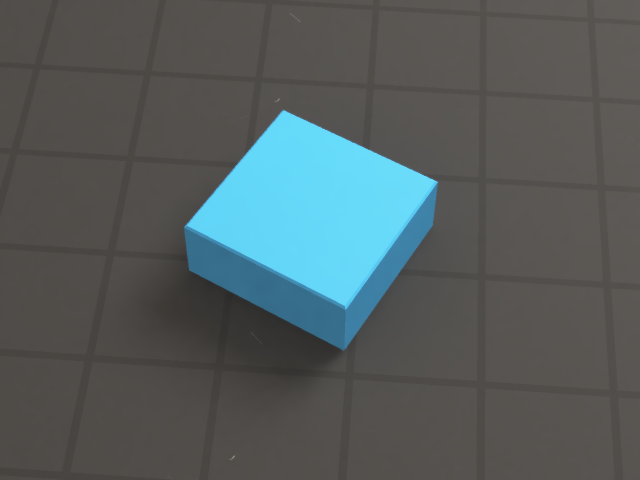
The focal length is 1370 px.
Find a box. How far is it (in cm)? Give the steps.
Pixel: (311, 228)
Edge pixels: (224, 180), (399, 270)
Span in the image = √((399 - 224)² + (270 - 180)²) = 197 px
Physical span ≈ 7.0 cm
Depth = focal length · physical span / span in the image = 1370 · 7.0 / 197 = 48.7 cm
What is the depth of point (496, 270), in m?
0.494
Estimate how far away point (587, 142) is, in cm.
53.1
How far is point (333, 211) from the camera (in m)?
0.476
